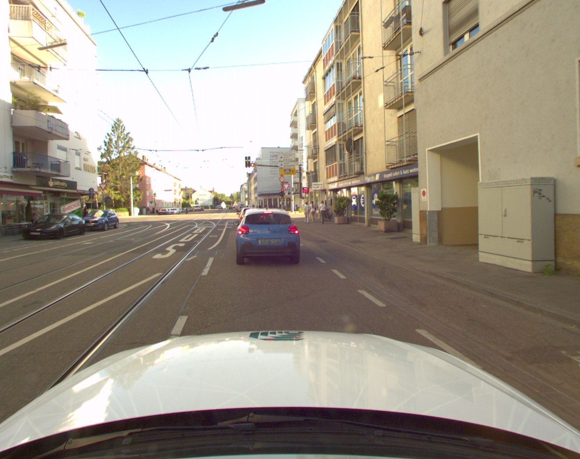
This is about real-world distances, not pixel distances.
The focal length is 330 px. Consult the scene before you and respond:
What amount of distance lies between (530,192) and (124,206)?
268 ft

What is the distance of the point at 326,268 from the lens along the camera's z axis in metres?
8.41

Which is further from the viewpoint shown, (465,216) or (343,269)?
(465,216)

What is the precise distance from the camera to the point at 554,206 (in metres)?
6.80

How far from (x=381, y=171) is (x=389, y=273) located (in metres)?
10.8

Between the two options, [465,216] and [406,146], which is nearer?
[465,216]

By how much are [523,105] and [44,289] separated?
34.6 ft

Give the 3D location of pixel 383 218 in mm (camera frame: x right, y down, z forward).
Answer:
(4302, -550, 15740)

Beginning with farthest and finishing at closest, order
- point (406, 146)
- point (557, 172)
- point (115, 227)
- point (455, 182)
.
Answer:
1. point (115, 227)
2. point (406, 146)
3. point (455, 182)
4. point (557, 172)

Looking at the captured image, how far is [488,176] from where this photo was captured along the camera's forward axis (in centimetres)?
842

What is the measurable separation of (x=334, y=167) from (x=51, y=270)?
18443 mm

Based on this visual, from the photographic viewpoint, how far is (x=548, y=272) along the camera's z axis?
21.6 feet

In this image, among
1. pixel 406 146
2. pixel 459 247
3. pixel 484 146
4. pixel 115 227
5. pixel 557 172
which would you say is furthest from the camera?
pixel 115 227

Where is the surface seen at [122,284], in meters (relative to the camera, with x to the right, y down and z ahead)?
(-3.39, 1.09, 6.61)

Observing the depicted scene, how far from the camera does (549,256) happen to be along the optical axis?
680 centimetres

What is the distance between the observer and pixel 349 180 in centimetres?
2078

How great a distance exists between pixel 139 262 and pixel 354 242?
25.1 feet

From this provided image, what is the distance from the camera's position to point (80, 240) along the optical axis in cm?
1750

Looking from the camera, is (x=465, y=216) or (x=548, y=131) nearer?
(x=548, y=131)

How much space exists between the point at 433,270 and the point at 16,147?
1128 inches

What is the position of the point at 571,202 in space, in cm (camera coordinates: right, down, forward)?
(523, -51, 649)

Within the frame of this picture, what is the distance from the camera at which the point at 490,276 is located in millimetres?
6599

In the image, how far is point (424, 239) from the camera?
11.4m
